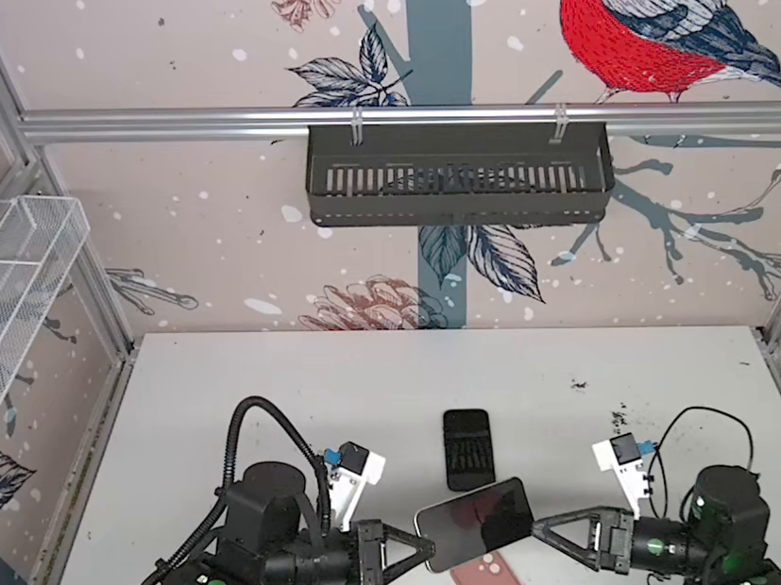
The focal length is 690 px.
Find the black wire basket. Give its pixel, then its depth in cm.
(359, 172), 95.8 cm
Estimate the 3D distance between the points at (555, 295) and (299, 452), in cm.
66.8
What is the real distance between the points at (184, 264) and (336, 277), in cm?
25.6
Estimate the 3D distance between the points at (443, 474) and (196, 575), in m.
0.511
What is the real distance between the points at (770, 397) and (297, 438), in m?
0.846
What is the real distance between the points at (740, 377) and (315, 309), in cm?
75.3
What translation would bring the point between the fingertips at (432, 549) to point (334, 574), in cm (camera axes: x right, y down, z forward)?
-9.6, 0.8, -7.2
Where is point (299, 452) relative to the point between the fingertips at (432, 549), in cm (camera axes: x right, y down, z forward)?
-13.8, -10.6, -2.3
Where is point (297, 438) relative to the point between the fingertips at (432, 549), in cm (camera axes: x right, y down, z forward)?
-14.0, -12.1, -2.5
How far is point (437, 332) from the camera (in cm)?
126.7
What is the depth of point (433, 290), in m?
1.214
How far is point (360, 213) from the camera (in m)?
0.931
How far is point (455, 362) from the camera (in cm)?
120.3
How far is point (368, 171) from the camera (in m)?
0.959
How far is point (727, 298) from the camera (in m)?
1.216
